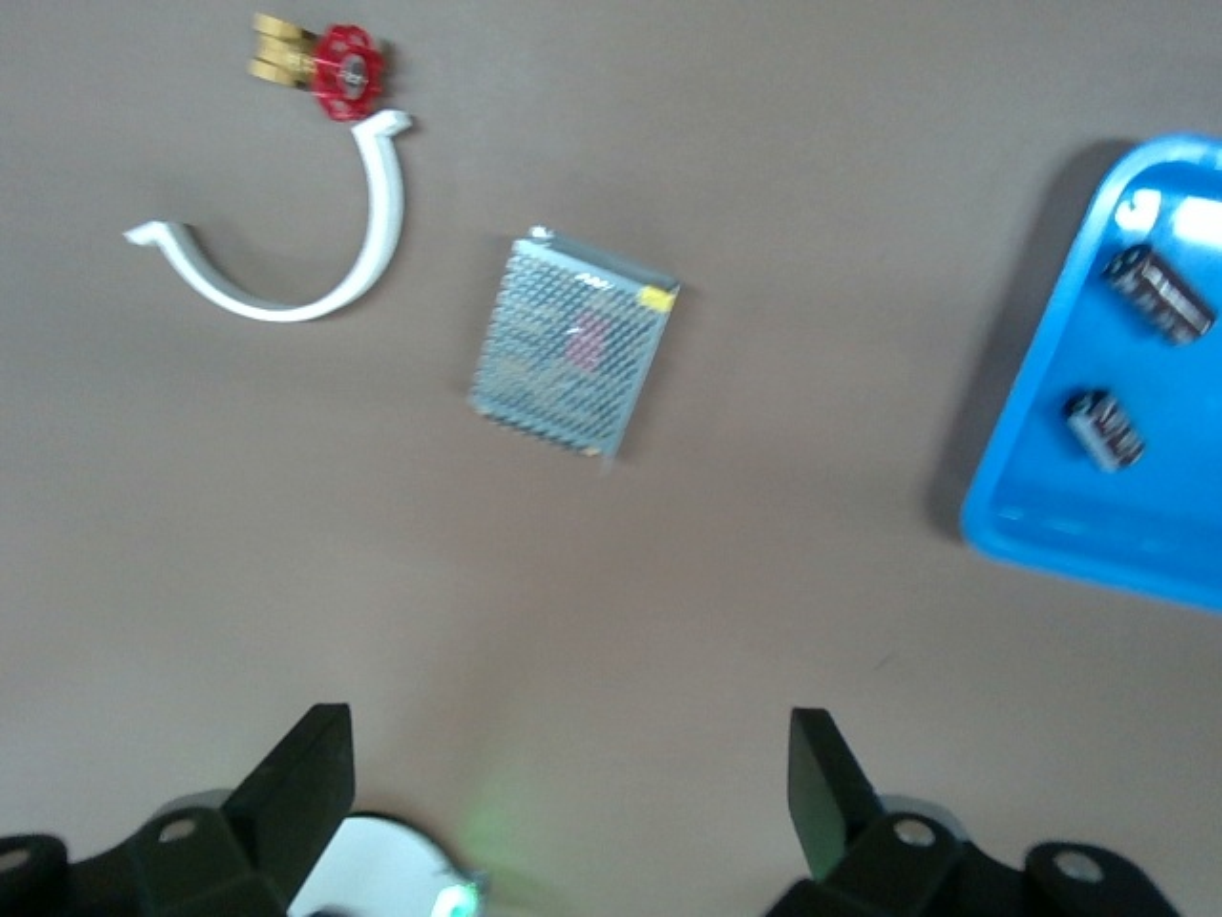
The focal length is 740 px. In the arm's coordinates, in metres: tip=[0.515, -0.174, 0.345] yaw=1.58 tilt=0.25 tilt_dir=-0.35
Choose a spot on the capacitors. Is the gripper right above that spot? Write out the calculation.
Capacitors: at (1161, 291)
Where the gripper would land: (648, 388)
Offset right in the picture ≈ 0.299 m
Offset up in the picture ≈ 0.065 m
Picture right, in the arm's axes = (cos(yaw), sin(yaw)) = (cos(1.58), sin(1.58)) = (-0.009, 1.000)
Picture up, in the arm's axes = (-sin(yaw), cos(yaw)) = (-1.000, -0.009)
Move = offset right * picture right + offset up * picture up = 0.299 * (-0.009, 1.000) + 0.065 * (-1.000, -0.009) = (-0.068, 0.298) m
New position = tip + move = (0.515, -0.174) + (-0.068, 0.298) = (0.447, 0.124) m
Length of the move = sqrt((-0.068)^2 + 0.298^2) = 0.306 m
Lined up (within 0.02 m)? 0.306 >= 0.02, so no
